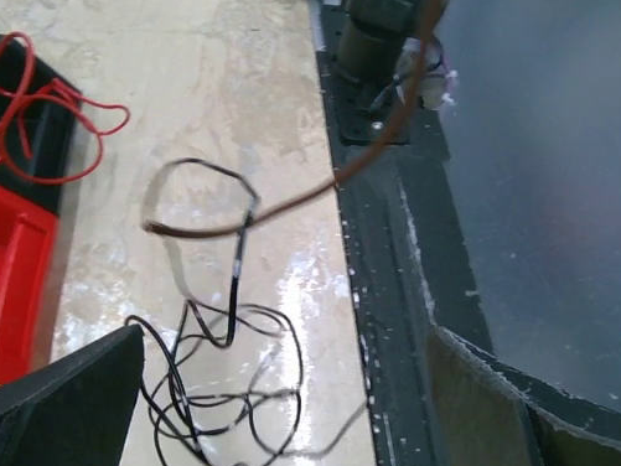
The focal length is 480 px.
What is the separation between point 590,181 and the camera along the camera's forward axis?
512 millimetres

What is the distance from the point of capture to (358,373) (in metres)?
0.36

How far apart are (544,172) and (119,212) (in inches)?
16.35

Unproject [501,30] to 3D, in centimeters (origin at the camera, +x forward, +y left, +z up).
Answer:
(62.2, -24.2, 25.6)

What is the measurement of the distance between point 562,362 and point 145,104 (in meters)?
0.43

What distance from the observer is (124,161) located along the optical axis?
1.348 ft

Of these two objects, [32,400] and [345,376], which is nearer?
[32,400]

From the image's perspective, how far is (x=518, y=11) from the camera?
0.65 metres

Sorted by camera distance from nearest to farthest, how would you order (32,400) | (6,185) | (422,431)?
(32,400)
(422,431)
(6,185)

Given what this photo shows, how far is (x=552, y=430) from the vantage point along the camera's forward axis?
0.215 feet

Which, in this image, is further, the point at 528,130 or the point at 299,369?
the point at 528,130

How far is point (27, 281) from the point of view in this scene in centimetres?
30.6

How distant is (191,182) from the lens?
41.5cm

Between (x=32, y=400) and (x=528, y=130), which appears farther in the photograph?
(x=528, y=130)

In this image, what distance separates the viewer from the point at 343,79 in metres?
0.51

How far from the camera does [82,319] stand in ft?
1.10

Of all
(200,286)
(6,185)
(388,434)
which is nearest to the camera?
(6,185)

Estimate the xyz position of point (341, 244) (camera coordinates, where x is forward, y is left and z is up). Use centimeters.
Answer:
(41.5, -2.6, -1.1)

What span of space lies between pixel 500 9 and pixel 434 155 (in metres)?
0.30

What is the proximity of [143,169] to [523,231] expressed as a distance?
35.1 centimetres

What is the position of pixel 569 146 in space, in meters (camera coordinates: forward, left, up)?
(0.533, -0.284, 0.094)

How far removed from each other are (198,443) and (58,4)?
44.4 centimetres

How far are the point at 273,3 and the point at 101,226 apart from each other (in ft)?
1.11
